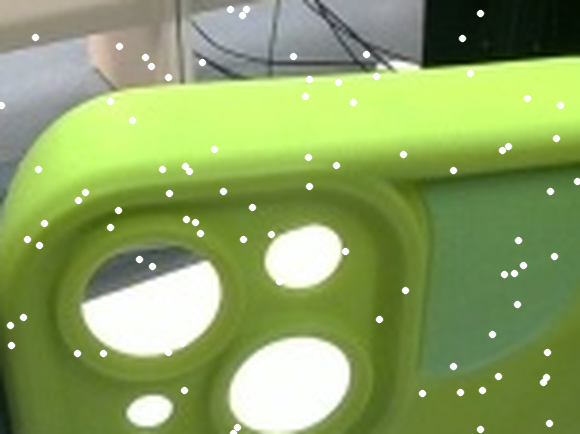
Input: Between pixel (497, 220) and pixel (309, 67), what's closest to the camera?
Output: Pixel (497, 220).
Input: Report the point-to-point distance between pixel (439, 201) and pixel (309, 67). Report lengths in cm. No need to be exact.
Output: 213 centimeters.
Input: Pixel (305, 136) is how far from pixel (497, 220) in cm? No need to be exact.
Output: 2 centimeters.
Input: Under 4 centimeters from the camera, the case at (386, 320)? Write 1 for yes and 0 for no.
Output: 0
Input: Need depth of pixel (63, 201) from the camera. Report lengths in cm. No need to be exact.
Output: 7 centimeters.
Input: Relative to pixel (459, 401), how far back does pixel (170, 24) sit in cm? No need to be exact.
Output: 161 centimeters.
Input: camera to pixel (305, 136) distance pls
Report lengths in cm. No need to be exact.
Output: 8 centimeters.
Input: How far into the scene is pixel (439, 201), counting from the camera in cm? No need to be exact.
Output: 8 centimeters.
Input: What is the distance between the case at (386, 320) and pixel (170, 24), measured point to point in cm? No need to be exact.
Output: 169 centimeters.
